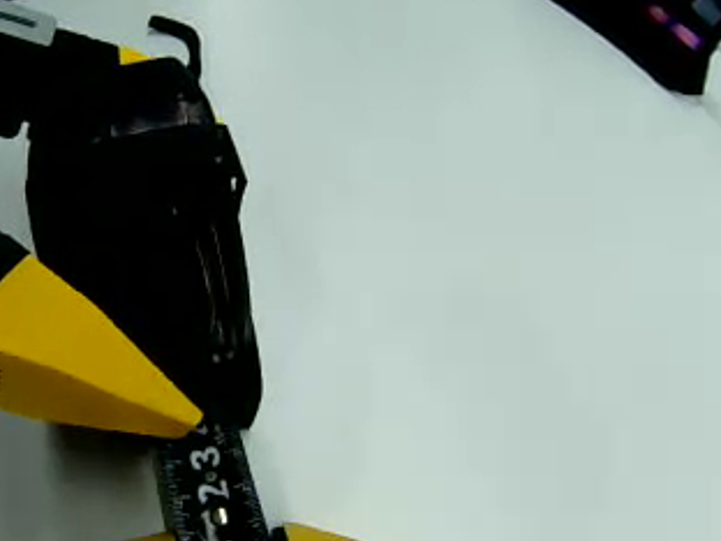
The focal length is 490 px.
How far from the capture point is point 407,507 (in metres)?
0.133

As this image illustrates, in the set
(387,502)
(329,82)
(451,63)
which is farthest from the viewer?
(451,63)

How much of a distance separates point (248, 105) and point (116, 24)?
0.517 ft

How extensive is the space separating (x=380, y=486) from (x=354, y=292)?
0.067 metres

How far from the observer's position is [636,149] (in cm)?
26.1

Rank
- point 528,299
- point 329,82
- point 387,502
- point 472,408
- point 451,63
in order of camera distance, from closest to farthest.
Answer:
point 387,502 < point 472,408 < point 528,299 < point 329,82 < point 451,63

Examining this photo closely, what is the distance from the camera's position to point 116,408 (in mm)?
79

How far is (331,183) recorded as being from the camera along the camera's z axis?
200 millimetres

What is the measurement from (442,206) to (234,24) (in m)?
0.185

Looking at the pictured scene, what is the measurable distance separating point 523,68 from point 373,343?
0.224 m

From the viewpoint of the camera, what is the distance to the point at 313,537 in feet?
0.310

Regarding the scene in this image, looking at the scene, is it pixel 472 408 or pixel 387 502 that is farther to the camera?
pixel 472 408

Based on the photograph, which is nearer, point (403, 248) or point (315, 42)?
point (403, 248)

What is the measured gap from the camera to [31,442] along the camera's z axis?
12.4 cm

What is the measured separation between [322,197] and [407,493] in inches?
4.57

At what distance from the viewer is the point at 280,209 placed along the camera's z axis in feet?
0.622

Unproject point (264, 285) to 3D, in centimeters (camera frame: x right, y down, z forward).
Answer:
(-3.3, 0.5, 16.9)

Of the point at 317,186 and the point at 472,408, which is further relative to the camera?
the point at 317,186

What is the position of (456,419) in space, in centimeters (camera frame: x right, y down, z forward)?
(3.3, 4.7, 15.1)

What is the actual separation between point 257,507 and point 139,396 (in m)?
0.046

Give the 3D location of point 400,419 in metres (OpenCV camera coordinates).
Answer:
(0.014, 0.046, 0.149)

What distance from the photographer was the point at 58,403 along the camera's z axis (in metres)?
0.074

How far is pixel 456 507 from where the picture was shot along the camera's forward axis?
5.32 inches
